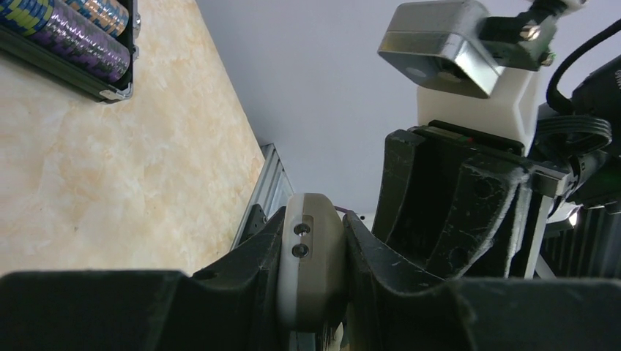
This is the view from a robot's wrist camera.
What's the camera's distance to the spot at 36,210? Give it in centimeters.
22.6
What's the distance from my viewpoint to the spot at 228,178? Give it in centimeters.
51.7
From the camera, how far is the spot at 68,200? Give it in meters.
0.250
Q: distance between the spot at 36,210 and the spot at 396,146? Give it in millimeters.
255
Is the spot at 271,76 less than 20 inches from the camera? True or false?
false
